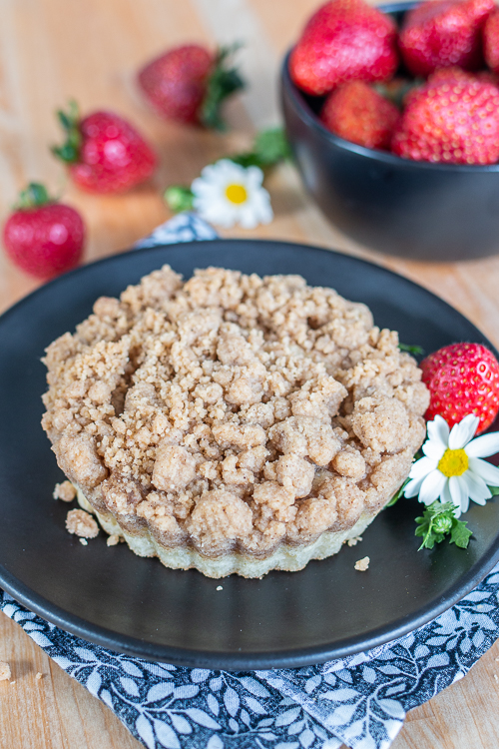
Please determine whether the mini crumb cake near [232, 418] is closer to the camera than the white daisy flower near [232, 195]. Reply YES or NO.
YES
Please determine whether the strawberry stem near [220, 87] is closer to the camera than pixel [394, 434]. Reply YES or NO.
NO
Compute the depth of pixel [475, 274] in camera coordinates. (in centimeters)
38.8
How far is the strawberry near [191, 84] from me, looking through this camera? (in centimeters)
43.4
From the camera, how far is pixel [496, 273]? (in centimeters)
38.8
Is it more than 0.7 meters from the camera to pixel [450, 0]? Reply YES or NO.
NO
